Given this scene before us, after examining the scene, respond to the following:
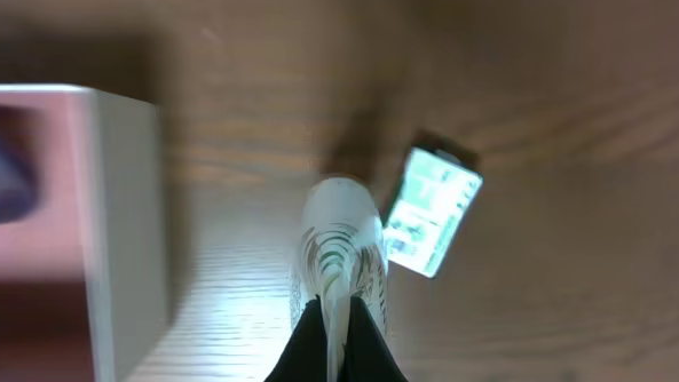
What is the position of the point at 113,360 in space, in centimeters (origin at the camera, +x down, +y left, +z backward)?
(10.6, 14.0, -22.6)

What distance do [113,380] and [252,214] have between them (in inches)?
5.68

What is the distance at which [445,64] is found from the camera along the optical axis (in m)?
0.296

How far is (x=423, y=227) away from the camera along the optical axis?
281 millimetres

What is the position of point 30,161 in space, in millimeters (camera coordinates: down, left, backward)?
(-24, 253, -298)

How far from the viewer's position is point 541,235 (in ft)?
1.021

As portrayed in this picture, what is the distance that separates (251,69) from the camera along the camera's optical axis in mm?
294

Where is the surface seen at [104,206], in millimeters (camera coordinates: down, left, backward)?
(9, 143, -222)

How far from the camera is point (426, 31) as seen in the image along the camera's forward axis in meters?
0.293

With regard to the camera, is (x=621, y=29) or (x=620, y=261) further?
(x=620, y=261)

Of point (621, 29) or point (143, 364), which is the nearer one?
point (621, 29)

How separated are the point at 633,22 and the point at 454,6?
0.143m

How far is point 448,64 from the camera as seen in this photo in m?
0.296

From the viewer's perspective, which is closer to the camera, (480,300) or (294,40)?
(294,40)

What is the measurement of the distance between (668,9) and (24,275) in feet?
1.857

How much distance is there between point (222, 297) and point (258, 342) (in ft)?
0.163

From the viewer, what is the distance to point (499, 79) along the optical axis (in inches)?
11.70

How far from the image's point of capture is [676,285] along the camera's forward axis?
0.317 meters

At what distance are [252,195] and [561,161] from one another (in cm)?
25.5

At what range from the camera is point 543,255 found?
1.027ft

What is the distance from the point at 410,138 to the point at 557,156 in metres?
0.121
